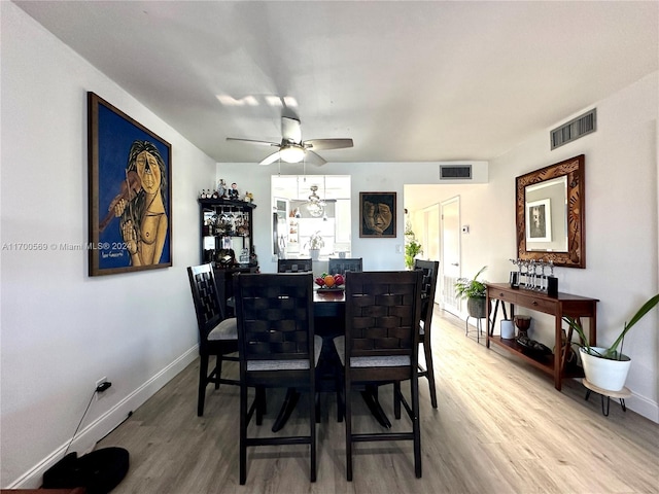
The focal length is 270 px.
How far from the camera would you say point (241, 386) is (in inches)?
60.6

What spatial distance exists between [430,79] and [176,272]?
3.05m

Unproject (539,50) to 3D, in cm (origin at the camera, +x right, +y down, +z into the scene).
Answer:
(135, -126, 173)

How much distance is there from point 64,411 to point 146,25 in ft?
7.63

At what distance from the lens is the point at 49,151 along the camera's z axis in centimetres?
158

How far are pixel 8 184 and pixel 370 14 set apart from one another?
6.82ft

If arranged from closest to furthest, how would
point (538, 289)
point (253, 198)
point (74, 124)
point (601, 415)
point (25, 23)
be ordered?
1. point (25, 23)
2. point (74, 124)
3. point (601, 415)
4. point (538, 289)
5. point (253, 198)

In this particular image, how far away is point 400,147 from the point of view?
3559mm

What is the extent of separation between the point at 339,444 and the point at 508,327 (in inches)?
103

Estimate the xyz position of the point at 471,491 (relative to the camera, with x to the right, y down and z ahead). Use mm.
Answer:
(767, 1325, 1462)

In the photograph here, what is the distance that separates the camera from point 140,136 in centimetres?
232

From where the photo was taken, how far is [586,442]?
1.82m

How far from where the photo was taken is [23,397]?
142 centimetres

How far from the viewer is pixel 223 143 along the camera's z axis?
3.35 meters

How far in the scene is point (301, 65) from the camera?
1.88m

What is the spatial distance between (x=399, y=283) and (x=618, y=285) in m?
2.22

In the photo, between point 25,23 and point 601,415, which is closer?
point 25,23

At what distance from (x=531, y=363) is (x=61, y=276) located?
156 inches

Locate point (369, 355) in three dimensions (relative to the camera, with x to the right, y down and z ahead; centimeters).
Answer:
(23, 63, 156)

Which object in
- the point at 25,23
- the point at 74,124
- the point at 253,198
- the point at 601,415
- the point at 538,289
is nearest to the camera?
the point at 25,23

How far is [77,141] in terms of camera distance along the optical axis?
5.75ft

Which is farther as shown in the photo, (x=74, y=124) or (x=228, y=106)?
(x=228, y=106)

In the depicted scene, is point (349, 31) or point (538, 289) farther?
point (538, 289)
